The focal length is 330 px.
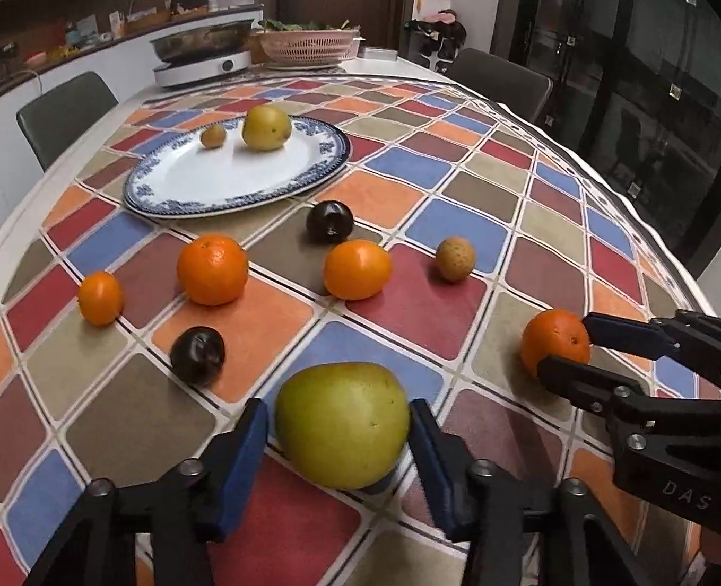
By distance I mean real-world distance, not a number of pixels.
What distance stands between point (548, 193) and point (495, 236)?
149 mm

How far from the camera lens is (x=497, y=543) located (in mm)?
46

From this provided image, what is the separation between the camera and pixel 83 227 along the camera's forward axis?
21.3 cm

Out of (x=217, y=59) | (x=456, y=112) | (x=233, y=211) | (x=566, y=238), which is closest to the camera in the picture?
(x=233, y=211)

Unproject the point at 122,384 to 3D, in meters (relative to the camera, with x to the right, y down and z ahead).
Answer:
(-0.121, 0.045, 0.130)

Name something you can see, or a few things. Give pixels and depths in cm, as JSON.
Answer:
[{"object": "plate", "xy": [213, 186], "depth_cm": 24.6}, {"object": "checked tablecloth", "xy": [419, 196], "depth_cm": 25.9}, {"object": "large green pear", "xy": [342, 423], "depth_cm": 9.0}, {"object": "yellow pear", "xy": [266, 127], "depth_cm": 26.7}]

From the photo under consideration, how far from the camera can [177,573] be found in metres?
0.04

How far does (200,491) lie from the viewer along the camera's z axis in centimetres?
6.2

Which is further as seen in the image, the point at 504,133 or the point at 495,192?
the point at 504,133

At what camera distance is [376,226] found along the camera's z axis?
0.23 metres

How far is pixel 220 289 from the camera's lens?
0.504 feet

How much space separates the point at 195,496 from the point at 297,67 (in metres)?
0.82

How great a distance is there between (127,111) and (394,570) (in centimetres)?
80.9

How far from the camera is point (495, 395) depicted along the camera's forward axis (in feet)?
0.49

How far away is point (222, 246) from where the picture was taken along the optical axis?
0.512 ft

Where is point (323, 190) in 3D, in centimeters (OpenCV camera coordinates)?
(-2.9, -8.3, 25.3)

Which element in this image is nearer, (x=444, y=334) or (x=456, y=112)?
(x=444, y=334)

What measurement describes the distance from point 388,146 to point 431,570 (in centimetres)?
35.4
